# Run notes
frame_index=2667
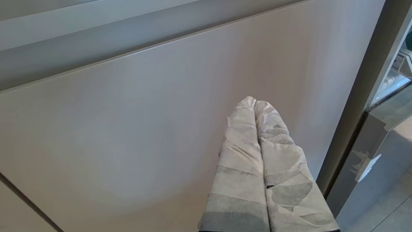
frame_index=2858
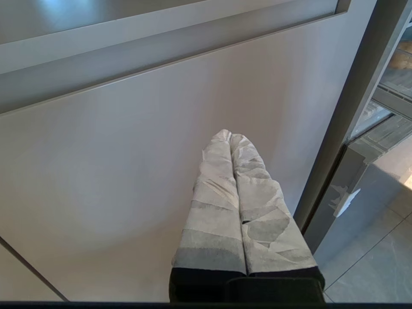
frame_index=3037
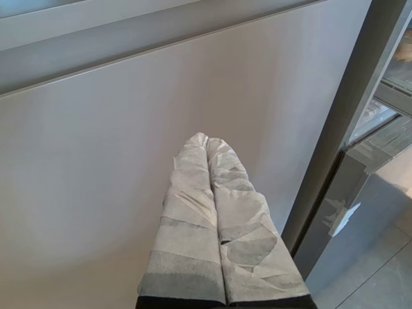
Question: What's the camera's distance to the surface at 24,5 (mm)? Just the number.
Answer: 183

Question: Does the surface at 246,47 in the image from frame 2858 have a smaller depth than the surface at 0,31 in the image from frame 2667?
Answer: No.

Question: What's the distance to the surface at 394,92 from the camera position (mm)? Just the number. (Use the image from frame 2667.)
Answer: 607

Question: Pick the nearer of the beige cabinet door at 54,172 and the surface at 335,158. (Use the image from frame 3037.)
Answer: beige cabinet door at 54,172

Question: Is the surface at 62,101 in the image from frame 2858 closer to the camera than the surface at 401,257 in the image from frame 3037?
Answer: Yes.

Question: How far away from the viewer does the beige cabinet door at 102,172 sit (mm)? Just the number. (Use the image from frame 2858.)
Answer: 282

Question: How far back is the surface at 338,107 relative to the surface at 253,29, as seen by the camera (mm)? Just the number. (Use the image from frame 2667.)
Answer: 250

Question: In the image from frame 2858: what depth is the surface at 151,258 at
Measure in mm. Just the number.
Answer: 443

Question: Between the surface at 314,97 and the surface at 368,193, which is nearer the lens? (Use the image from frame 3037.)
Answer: surface at 314,97

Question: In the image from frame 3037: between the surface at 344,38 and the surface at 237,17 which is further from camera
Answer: surface at 344,38

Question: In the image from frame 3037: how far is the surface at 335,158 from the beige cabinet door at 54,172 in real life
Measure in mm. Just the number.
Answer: 536

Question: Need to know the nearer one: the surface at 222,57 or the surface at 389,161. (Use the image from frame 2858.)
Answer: surface at 222,57

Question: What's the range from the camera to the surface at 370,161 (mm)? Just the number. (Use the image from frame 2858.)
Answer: 579

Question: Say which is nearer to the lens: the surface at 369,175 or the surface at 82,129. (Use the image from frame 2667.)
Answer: surface at 82,129

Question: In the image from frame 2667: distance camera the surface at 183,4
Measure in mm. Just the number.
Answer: 226

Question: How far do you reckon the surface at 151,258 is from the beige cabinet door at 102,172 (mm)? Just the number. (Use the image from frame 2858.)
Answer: 221

